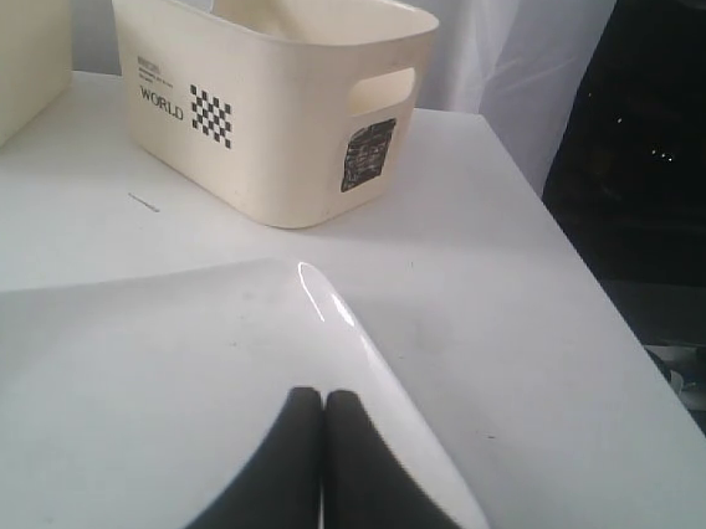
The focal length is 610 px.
For alignment with the large white plate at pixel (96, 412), would you move the gripper left or right?
Answer: left
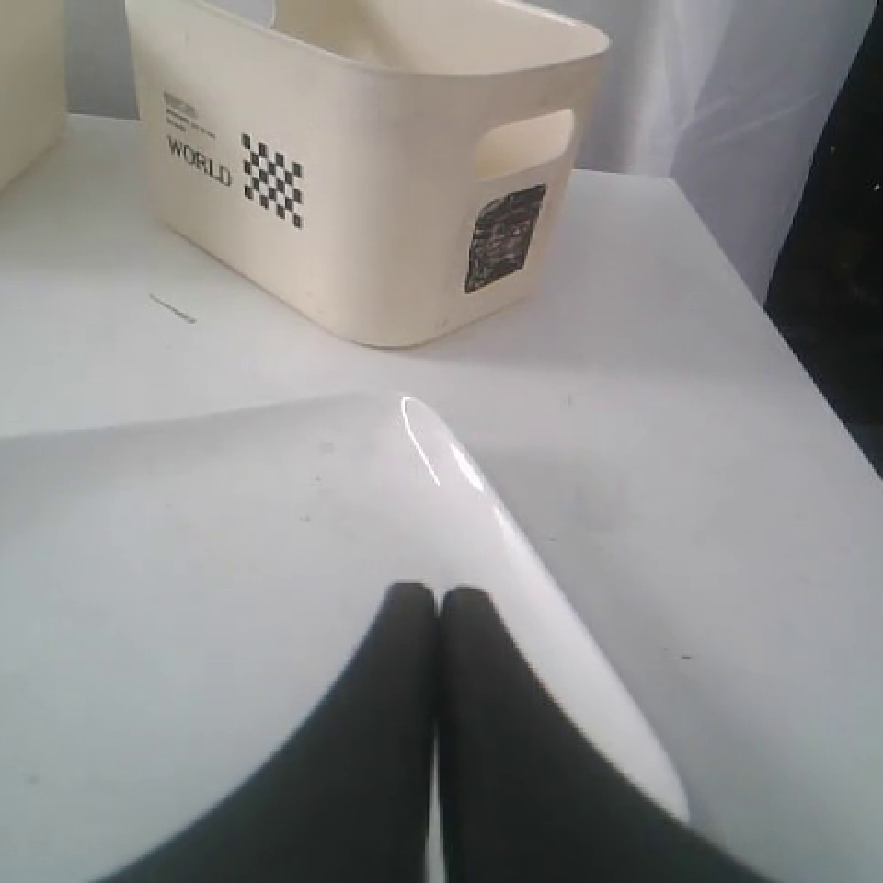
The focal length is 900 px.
For alignment with the large white plate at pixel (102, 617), would you move the gripper left or right?
Answer: left
